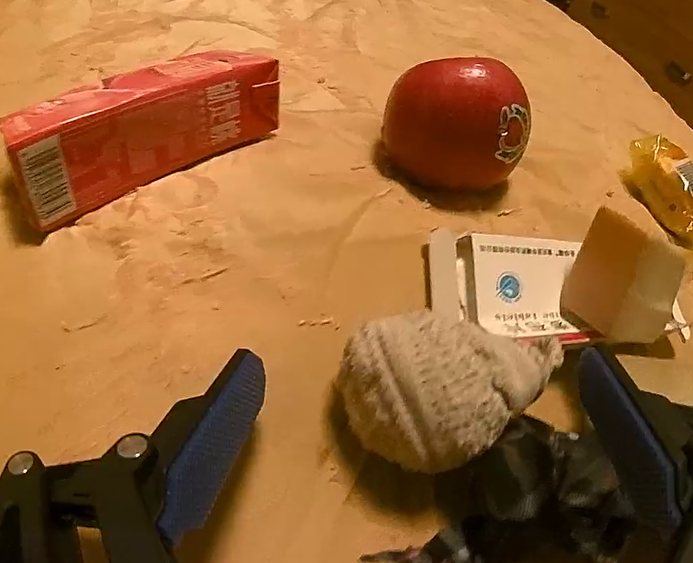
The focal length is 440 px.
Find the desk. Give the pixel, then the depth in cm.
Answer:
[130,281], 14.5 cm

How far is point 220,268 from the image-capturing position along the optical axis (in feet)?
0.51

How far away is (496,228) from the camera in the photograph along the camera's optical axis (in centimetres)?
20.0

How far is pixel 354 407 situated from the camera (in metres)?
0.12

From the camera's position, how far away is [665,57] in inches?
36.48

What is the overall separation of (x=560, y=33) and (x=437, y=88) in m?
0.54

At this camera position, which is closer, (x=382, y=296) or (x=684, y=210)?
(x=382, y=296)

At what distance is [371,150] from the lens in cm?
21.8

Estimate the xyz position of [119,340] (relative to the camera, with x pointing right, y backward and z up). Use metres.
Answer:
(-0.076, -0.132, -0.020)

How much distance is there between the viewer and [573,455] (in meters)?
0.11

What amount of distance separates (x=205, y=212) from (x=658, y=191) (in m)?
0.29

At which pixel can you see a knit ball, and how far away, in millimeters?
(431,391), 105 millimeters

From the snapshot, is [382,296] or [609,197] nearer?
[382,296]

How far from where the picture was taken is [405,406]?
0.352 feet

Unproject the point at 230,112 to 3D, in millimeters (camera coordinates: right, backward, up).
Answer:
(-53, -182, 73)

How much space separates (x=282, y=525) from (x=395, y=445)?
0.141 feet

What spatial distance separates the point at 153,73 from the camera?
0.16 metres

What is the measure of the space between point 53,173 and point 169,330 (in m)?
0.07

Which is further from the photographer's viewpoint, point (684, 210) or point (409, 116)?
point (684, 210)
